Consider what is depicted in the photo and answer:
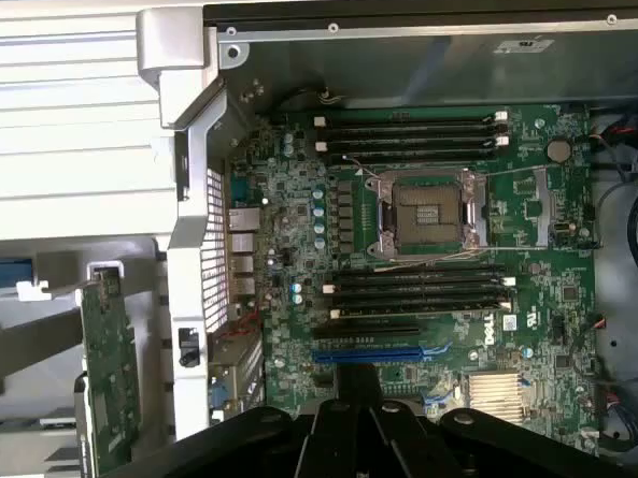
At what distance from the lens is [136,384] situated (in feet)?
1.172

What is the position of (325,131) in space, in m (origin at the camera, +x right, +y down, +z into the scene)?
(0.005, -0.087, 0.345)

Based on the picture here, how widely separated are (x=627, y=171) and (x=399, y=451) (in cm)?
39.0

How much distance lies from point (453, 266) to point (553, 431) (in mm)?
167

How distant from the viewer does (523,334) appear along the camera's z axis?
0.354m

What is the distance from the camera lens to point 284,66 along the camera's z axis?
0.262 m

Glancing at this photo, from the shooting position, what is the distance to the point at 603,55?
10.32 inches

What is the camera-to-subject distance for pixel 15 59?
38.1 cm

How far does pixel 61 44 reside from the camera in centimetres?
38.0

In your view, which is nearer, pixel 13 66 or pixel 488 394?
pixel 488 394

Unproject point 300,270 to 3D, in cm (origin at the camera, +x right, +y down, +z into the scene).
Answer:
(-1.5, 2.6, 35.7)

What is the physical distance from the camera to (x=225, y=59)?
8.25 inches

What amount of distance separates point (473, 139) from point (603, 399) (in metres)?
0.248

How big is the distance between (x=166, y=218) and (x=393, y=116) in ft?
0.713

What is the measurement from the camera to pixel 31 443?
368 mm

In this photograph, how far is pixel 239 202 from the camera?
0.347 m

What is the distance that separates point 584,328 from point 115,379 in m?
0.387

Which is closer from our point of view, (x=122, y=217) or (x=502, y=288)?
(x=502, y=288)

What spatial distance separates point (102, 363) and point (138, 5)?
0.307 m

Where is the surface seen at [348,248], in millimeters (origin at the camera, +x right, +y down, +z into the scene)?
(24, 8, 351)
